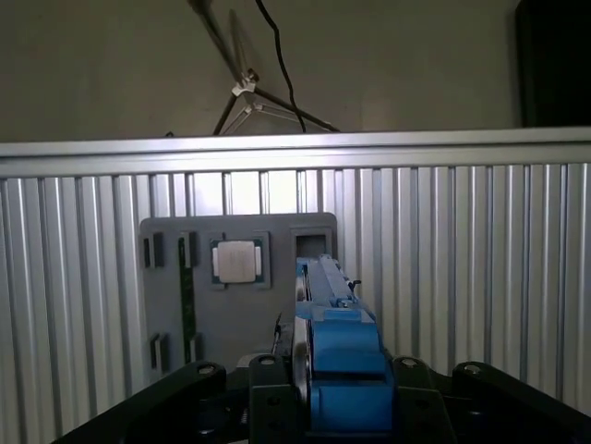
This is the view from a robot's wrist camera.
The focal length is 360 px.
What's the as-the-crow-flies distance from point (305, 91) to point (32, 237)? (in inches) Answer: 36.8 inches or so.
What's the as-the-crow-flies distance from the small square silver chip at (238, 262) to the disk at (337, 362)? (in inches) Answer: 10.9 inches or so.
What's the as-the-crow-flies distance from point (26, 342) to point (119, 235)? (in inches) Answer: 6.3 inches or so.
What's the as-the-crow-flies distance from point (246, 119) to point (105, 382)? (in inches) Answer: 34.8 inches or so.
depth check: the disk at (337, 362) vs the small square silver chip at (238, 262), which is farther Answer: Farther: the small square silver chip
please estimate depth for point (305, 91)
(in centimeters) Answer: Looks like 115.2 centimeters.
